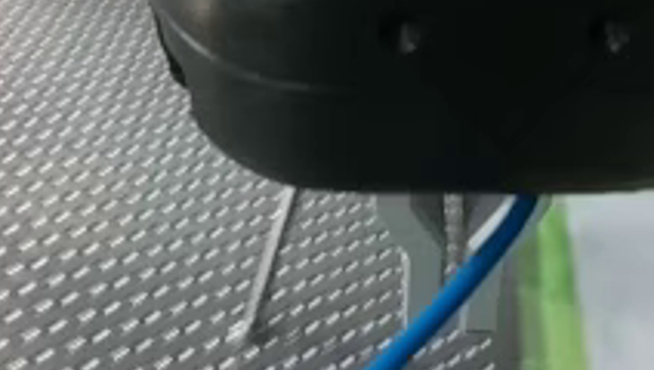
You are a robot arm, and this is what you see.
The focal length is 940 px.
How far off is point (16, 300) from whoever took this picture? Roughly 44.9 centimetres.
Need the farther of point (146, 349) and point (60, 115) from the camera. Point (60, 115).
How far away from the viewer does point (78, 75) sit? Roughly 63.4 centimetres.
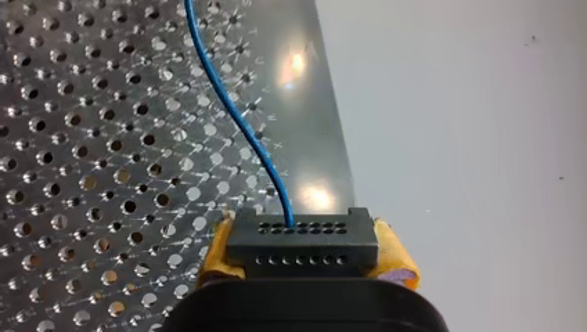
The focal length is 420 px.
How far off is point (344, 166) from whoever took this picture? Roughly 30.2 centimetres.
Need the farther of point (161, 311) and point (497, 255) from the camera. Point (497, 255).
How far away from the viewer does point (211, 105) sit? Roughly 27.8 centimetres.
